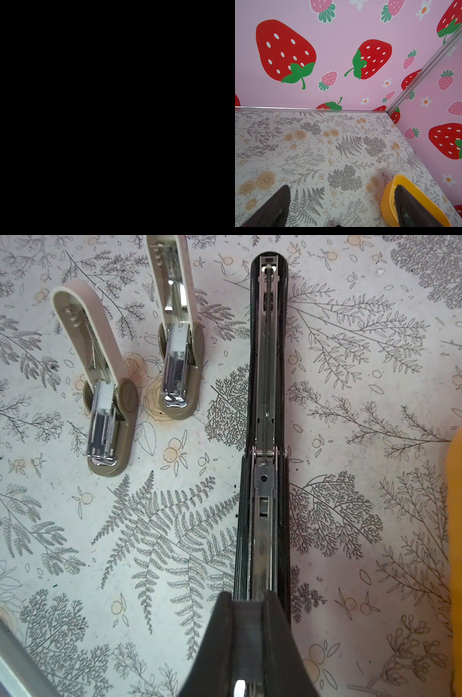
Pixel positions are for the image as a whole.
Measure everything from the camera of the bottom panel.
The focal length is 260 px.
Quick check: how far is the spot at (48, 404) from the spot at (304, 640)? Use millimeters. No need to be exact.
248
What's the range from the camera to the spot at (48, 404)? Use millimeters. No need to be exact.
219
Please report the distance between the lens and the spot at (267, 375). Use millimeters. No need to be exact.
166
